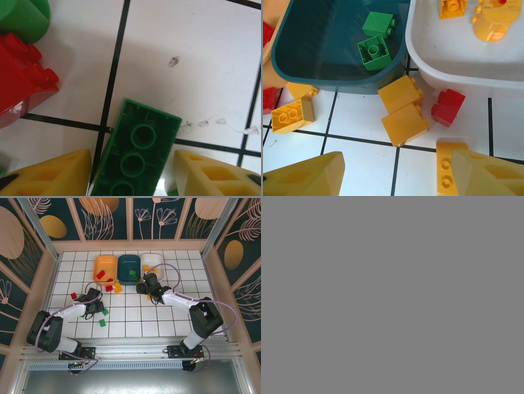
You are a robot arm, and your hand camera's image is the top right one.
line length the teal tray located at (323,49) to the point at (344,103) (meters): 0.10
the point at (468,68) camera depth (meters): 0.20
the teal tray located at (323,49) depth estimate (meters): 0.26
